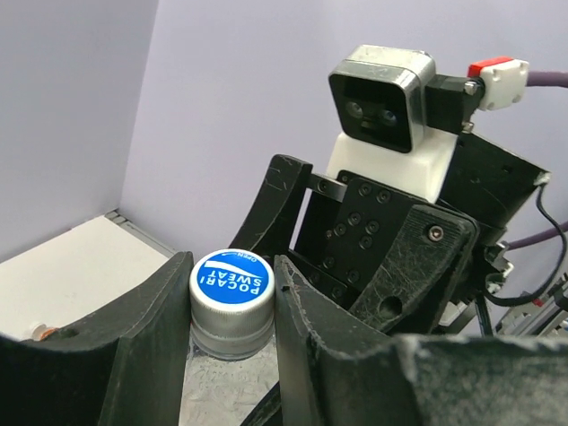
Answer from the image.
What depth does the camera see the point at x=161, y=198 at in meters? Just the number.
1.078
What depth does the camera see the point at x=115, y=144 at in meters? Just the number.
0.988
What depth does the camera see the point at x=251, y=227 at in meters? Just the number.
0.196
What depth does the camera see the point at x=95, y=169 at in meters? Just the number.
0.958
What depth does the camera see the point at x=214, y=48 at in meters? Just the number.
0.873
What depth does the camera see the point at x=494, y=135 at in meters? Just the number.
0.793
